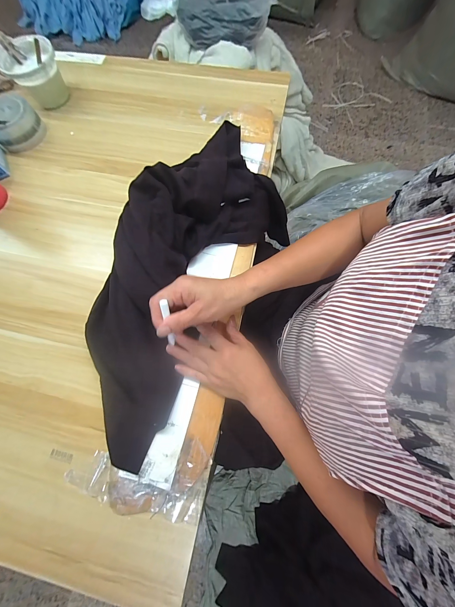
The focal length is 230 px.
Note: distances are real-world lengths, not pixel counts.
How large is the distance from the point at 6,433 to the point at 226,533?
2.917 feet

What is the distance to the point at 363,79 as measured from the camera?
1482 millimetres

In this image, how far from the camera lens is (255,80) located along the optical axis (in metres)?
0.55

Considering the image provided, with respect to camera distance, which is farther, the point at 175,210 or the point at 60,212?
the point at 60,212

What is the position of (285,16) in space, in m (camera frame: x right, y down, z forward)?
(0.381, -1.835, 1.558)

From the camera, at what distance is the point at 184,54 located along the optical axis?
0.79 metres

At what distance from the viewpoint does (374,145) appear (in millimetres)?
1335

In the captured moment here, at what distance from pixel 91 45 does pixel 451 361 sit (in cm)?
253.9

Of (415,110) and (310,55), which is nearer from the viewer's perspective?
(415,110)

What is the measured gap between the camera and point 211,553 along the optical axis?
31.40 inches

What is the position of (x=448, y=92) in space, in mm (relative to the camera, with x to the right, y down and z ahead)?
(1272, -1200, 1334)

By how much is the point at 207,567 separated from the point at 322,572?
426 millimetres

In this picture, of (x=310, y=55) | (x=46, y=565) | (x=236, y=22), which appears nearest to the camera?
(x=46, y=565)

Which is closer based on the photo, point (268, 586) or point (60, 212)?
point (60, 212)

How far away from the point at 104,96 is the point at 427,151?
1.63 m

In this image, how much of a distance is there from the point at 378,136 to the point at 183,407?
179.0cm

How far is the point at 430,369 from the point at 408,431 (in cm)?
4.8

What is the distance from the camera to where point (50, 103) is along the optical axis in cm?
54.2

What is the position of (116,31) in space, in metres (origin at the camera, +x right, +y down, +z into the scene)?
(-0.716, -1.755, 1.597)

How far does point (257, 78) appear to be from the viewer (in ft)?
1.79

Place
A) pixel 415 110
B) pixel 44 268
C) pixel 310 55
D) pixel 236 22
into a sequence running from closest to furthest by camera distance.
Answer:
pixel 44 268 → pixel 236 22 → pixel 415 110 → pixel 310 55

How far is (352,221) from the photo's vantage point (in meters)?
0.33

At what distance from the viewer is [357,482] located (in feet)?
0.62
